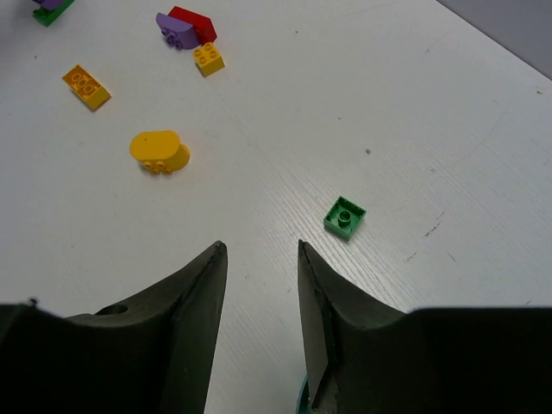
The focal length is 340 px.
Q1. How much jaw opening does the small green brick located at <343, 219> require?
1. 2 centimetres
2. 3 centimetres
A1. 2.

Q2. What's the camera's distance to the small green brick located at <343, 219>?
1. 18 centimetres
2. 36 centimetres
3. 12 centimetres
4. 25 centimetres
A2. 2.

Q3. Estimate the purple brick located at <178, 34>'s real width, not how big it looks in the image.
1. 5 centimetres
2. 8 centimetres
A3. 1.

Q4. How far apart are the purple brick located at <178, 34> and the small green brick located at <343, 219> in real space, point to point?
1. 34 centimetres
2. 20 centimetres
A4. 1.

